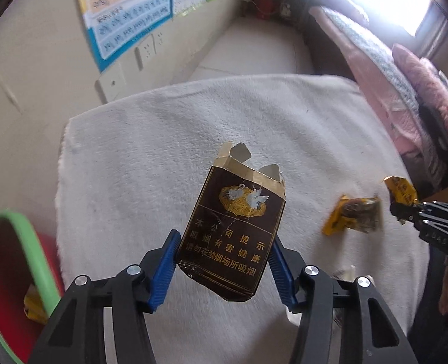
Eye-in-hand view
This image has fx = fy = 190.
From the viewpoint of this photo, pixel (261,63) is 1025 millimeters away.
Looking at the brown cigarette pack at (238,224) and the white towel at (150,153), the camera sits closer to the brown cigarette pack.
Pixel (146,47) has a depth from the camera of 435 millimeters.
